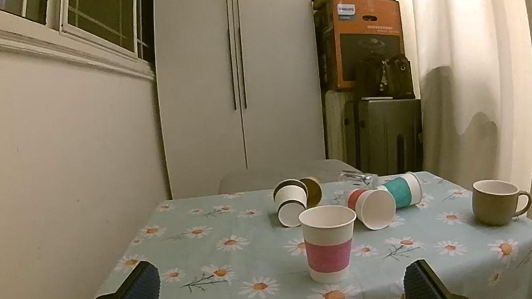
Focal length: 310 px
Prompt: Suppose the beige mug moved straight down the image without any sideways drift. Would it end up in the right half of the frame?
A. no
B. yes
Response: B

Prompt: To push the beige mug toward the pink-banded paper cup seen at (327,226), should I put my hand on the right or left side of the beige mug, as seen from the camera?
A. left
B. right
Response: B

